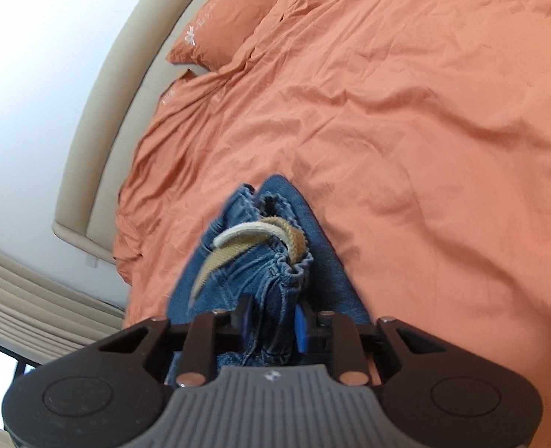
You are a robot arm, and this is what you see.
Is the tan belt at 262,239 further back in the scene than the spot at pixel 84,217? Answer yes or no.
No

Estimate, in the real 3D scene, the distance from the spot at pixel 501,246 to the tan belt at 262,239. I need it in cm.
Approx. 12.2 cm

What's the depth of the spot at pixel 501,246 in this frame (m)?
Approx. 0.089 m

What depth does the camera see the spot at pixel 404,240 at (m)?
Approx. 0.139 m

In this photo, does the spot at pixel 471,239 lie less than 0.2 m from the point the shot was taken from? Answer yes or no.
Yes

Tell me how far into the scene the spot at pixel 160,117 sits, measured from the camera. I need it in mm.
Approx. 888 mm

